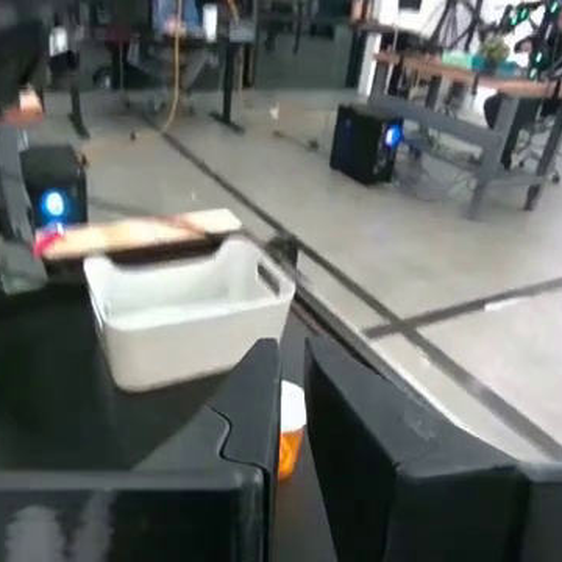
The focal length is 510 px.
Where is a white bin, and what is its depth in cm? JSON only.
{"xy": [169, 328], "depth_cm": 46.0}
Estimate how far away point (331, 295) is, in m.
2.316
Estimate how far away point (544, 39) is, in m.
2.976
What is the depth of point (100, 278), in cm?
52.5
